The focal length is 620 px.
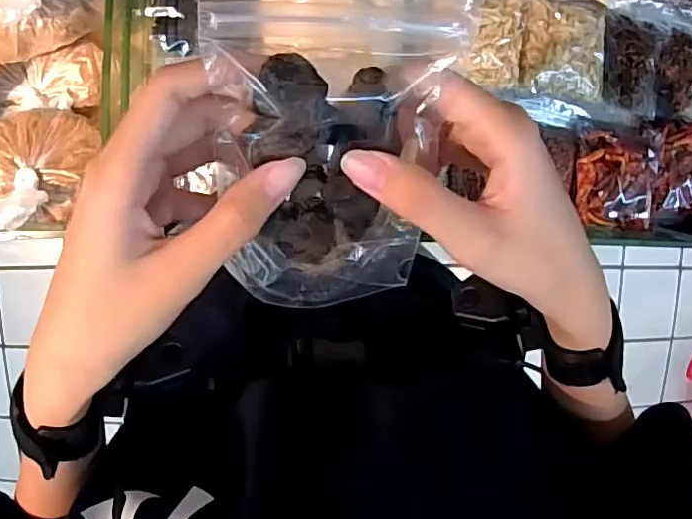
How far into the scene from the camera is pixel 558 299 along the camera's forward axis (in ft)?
0.81

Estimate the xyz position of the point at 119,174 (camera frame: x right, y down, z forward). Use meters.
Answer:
(-0.078, -0.030, 0.201)

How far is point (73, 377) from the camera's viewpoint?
22.4cm

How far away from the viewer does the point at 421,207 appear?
224mm

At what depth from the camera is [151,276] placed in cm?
21.4

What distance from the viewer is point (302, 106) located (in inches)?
8.19

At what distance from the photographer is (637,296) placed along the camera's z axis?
154.8cm

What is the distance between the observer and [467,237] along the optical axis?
228mm

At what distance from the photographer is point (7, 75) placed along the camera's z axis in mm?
603

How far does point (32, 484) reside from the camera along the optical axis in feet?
1.02

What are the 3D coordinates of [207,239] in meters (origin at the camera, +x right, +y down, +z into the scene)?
(-0.049, -0.007, 0.214)
